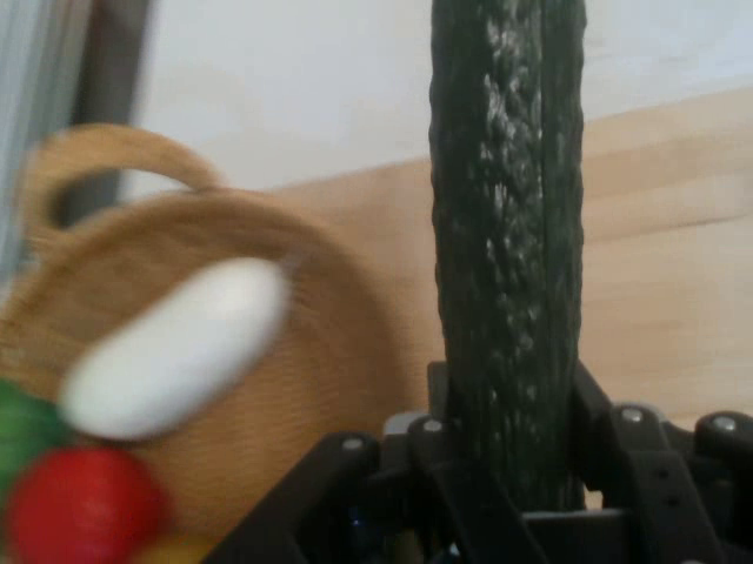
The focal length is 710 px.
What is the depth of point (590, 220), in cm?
36.5
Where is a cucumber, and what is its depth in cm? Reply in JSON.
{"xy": [510, 247], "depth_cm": 14.2}
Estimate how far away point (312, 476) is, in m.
0.124
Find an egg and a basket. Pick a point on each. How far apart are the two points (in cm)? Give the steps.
Egg: pixel (178, 349), depth ≈ 36.7 cm
Basket: pixel (319, 388), depth ≈ 39.5 cm
Offset in the image plane ≈ 7.4 cm
Depth offset = 39.5 - 36.7 = 2.8 cm
Total distance = sqrt(offset in the image plane^2 + depth offset^2) = sqrt(7.4^2 + 2.8^2) = 7.9 cm
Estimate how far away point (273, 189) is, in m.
0.458
